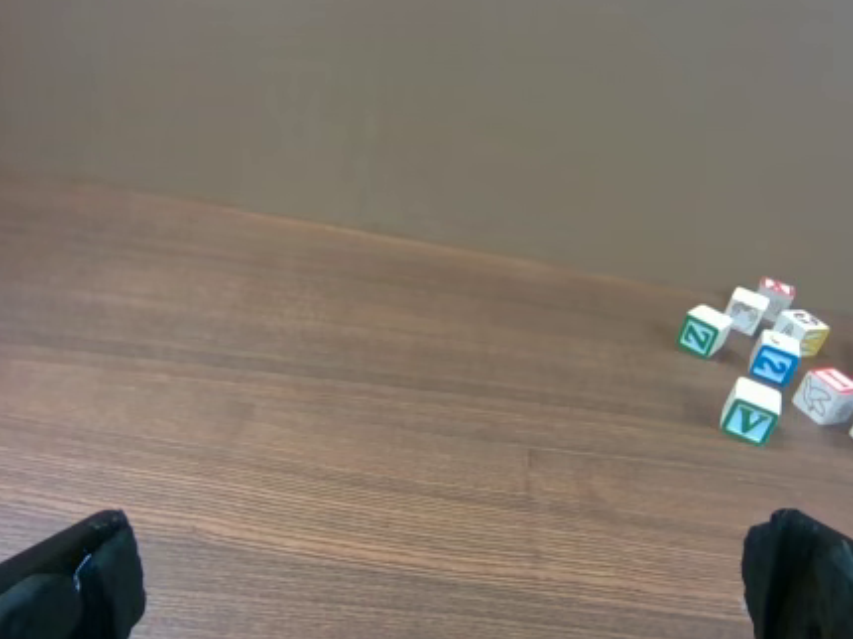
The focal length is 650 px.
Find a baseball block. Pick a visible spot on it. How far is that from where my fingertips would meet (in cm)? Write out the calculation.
Where the fingertips would meet: at (449, 545), depth: about 9.5 cm
Baseball block: at (754, 403), depth: about 42.7 cm
Ahead = object depth - fingertip depth = 42.7 - 9.5 = 33.2 cm
Right of the fingertips: about 20.0 cm
Down from the fingertips: about 2.4 cm
Straight-line distance = sqrt(ahead^2 + right^2 + down^2) = sqrt(33.2^2 + 20.0^2 + 2.4^2) = 38.8 cm
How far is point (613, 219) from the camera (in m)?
0.621
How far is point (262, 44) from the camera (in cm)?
54.6
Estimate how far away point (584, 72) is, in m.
0.555
